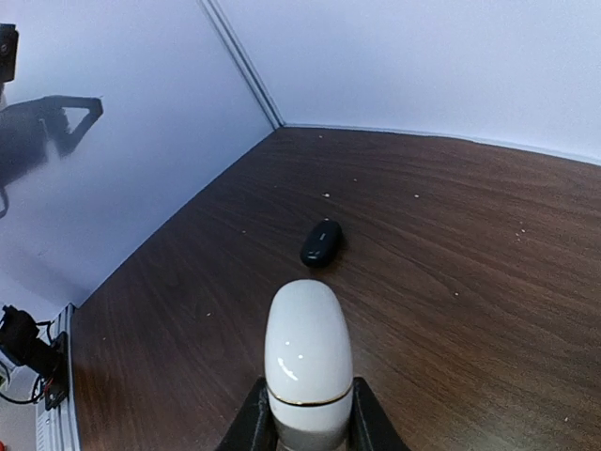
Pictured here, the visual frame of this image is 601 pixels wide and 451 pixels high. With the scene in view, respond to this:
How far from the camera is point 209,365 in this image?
12.72 inches

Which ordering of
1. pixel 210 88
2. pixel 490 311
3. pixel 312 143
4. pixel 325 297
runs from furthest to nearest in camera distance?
pixel 210 88, pixel 312 143, pixel 490 311, pixel 325 297

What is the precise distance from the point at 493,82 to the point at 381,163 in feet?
0.679

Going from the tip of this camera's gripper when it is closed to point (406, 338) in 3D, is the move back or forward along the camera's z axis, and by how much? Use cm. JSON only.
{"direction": "forward", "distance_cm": 16.3}

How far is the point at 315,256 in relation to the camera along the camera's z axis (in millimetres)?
354

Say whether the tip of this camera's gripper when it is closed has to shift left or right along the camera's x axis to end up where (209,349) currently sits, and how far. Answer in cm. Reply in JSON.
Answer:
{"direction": "left", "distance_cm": 11.3}

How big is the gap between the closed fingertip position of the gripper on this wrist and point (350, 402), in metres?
0.027

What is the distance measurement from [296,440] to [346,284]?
0.270 meters

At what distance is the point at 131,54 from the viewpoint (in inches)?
22.63

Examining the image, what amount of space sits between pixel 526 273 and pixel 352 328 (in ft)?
0.564

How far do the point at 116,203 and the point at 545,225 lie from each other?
0.781 metres

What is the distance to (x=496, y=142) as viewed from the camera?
388 millimetres

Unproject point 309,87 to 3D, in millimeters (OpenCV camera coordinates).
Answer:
(10, -293, 648)

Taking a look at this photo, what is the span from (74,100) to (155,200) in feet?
1.013

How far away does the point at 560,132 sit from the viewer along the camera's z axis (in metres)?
0.310

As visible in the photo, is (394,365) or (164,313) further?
(164,313)

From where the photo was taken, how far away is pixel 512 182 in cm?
32.2

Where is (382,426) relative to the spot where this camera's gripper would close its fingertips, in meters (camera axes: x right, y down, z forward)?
(0.016, -0.008, -0.030)

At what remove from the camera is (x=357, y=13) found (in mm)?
422

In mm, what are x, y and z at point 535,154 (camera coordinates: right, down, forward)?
(301, -90, 334)

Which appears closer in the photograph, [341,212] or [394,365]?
[394,365]

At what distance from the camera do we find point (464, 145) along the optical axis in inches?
16.24

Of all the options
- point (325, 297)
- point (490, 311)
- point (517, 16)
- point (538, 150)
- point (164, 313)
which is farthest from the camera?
point (164, 313)

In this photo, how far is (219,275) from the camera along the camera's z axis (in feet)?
1.447

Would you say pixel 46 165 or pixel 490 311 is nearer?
pixel 490 311

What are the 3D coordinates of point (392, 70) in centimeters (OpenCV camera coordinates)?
(14.0, -24.5, 46.0)

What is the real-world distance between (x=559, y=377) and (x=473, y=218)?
0.192 meters
